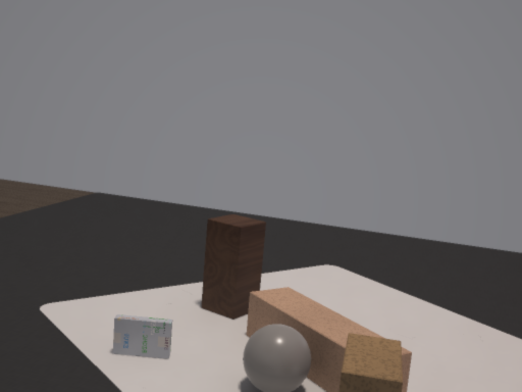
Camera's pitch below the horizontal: 10°
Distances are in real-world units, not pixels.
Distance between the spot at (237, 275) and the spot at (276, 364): 7.3 in
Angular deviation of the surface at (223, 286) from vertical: 0°
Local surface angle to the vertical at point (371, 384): 0°
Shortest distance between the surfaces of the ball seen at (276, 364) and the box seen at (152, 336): 3.0 in
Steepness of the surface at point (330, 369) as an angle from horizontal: 90°
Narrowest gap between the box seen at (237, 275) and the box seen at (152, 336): 4.5 in
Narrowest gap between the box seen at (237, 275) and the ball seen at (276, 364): 5.1 in
